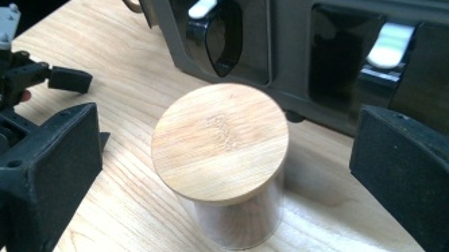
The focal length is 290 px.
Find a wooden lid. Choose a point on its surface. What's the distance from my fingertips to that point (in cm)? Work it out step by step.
Where the fingertips would meet: pixel (222, 112), depth ≈ 11.2 cm
Wooden lid: pixel (220, 136), depth ≈ 14.1 cm
Ahead = object depth − fingertip depth = 14.1 − 11.2 = 2.9 cm
Right of the fingertips ≈ 0.1 cm
Down from the fingertips ≈ 1.3 cm
Distance = √(ahead² + right² + down²) = √(2.9² + 0.1² + 1.3²) = 3.2 cm
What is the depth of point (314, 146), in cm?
22.0
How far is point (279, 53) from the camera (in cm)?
19.5
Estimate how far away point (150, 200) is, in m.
0.220
